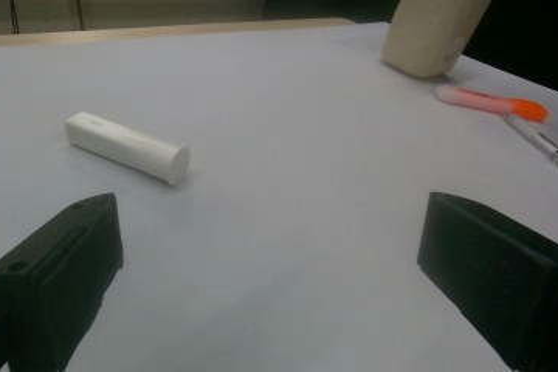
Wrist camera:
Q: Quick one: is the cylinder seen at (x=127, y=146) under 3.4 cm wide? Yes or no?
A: Yes
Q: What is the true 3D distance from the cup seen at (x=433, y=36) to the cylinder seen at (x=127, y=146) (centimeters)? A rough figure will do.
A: Around 39 cm
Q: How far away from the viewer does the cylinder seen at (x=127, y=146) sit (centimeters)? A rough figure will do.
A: Around 22 cm
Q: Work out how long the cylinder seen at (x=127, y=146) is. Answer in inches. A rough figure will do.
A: Around 4 in
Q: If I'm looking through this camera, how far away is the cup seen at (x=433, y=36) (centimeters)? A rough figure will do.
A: Around 40 cm
